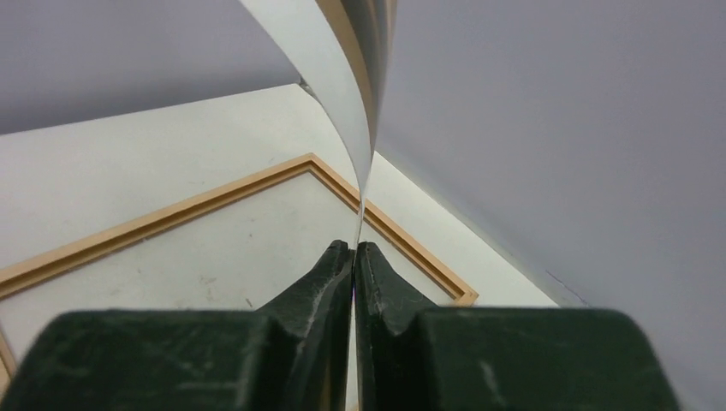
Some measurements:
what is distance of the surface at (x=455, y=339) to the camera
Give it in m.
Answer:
The camera is 0.032 meters from the surface at (x=455, y=339).
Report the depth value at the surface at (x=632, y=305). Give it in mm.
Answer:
499 millimeters or so.
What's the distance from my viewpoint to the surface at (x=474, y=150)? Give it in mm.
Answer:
Around 592 millimeters.
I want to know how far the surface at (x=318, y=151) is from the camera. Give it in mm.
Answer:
That's 647 millimeters.
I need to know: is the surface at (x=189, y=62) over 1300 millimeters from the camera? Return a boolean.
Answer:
False
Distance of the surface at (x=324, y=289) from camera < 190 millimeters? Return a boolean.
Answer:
True
